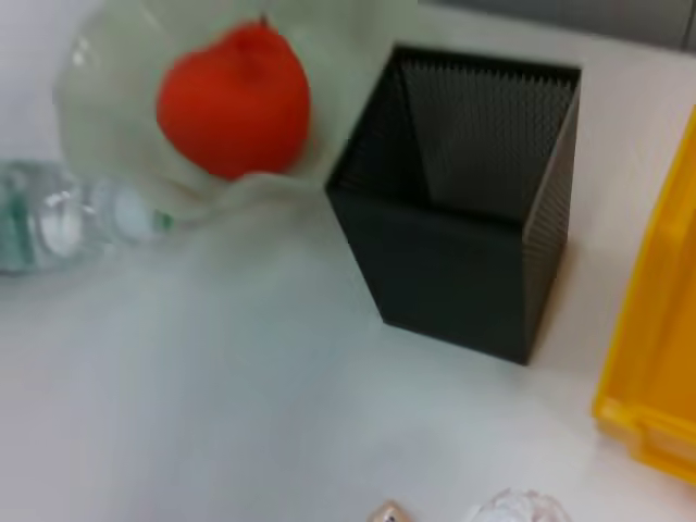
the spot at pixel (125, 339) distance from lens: 344 mm
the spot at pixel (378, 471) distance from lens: 284 mm
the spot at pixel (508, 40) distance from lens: 386 mm
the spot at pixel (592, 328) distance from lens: 294 mm
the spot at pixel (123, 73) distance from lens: 392 mm
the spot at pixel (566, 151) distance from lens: 234 mm
